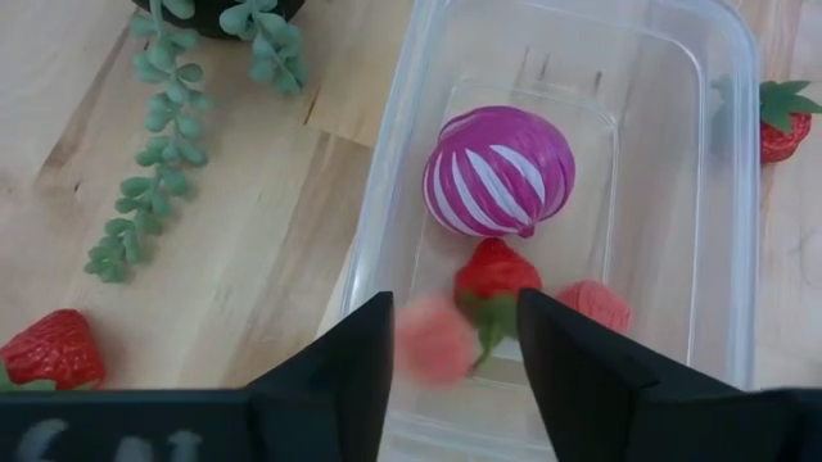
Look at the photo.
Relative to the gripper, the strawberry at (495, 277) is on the right.
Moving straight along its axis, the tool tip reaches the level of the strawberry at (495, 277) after 3.6 cm.
